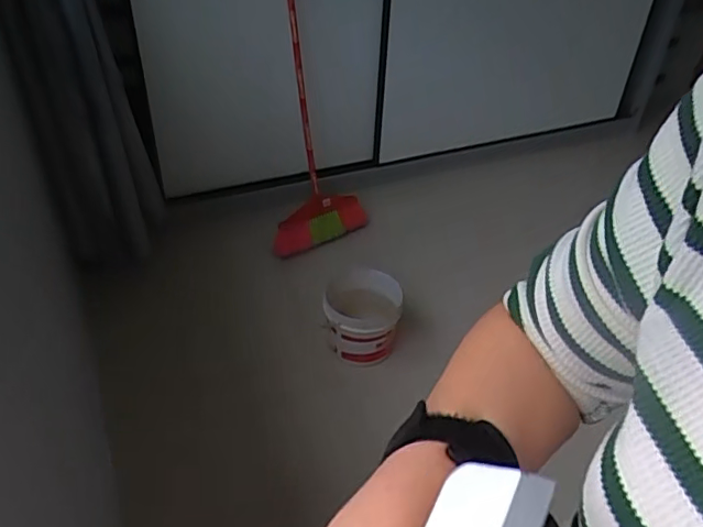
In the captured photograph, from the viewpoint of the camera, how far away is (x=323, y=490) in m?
2.635

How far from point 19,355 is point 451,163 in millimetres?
1802

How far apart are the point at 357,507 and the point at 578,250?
0.547 feet

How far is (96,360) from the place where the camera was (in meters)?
2.211

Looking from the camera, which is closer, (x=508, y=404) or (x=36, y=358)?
(x=508, y=404)

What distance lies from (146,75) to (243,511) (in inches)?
67.32

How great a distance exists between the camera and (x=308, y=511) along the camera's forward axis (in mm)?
2580

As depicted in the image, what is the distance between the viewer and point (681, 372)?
0.211m

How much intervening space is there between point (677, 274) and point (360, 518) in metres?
0.154

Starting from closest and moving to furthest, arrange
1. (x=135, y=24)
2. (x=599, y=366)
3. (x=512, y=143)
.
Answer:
(x=599, y=366) → (x=135, y=24) → (x=512, y=143)

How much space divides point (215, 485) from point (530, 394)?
230.5 cm

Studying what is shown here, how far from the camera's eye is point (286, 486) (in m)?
2.556

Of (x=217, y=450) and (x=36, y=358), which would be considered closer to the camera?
(x=36, y=358)

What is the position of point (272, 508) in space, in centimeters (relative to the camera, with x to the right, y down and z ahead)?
(-32.8, 101.5, 254.4)

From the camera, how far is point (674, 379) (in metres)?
0.211

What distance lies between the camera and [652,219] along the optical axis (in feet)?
0.856

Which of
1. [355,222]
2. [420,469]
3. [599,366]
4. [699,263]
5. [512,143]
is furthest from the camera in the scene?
[512,143]

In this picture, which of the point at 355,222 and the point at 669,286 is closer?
the point at 669,286

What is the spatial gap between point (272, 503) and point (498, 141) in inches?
71.44

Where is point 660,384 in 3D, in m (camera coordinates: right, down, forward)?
(0.107, 0.042, 0.213)

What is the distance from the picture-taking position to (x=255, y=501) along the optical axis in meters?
2.488

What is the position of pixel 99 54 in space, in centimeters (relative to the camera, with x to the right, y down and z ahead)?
(-68.4, -56.8, 166.6)

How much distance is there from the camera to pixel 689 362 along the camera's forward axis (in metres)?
0.212
